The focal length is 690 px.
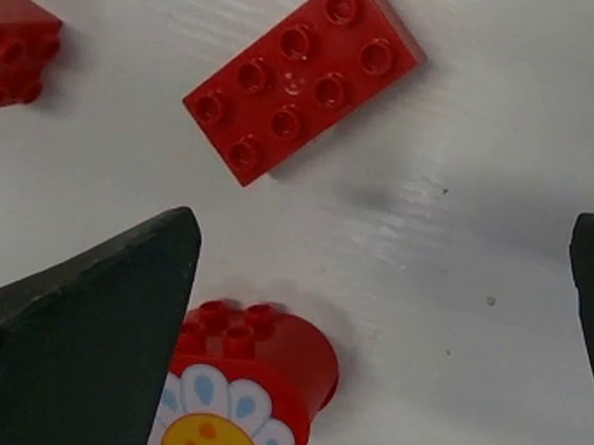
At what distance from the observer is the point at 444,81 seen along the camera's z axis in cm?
19.3

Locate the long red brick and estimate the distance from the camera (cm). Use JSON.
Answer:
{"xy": [302, 74], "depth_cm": 18.6}

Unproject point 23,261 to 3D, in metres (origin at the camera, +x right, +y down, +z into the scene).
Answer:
(-0.095, 0.013, 0.262)

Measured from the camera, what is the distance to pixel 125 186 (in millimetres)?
239

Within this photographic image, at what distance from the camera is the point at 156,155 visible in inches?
9.10

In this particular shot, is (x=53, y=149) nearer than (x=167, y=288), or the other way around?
(x=167, y=288)

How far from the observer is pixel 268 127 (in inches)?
7.55

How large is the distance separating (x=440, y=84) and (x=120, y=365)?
0.386 feet

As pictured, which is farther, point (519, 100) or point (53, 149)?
point (53, 149)

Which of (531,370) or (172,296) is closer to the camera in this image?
(172,296)

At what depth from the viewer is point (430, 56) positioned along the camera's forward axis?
0.192 meters

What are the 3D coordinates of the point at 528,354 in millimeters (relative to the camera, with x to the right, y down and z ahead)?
(71, 41, 210)

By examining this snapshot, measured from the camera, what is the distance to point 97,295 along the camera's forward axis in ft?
0.369

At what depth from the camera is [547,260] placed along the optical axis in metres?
0.199

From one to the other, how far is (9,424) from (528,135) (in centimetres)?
14.8

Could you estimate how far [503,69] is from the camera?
18.6cm

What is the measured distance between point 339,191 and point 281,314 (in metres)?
0.046

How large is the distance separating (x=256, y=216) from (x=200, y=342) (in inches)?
1.63
